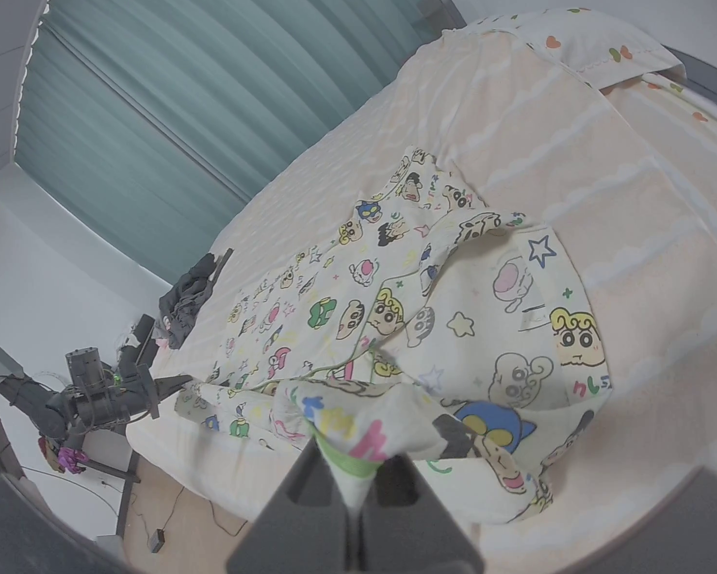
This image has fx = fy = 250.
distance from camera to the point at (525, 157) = 23.2 cm
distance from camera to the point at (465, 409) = 14.2 cm
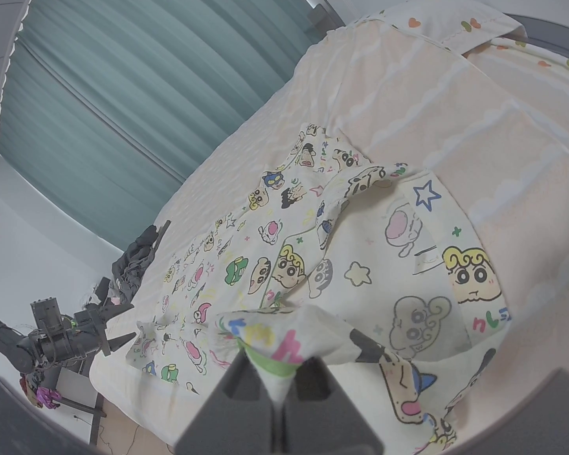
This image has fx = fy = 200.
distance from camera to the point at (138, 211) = 183.8 cm
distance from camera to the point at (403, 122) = 21.7 cm
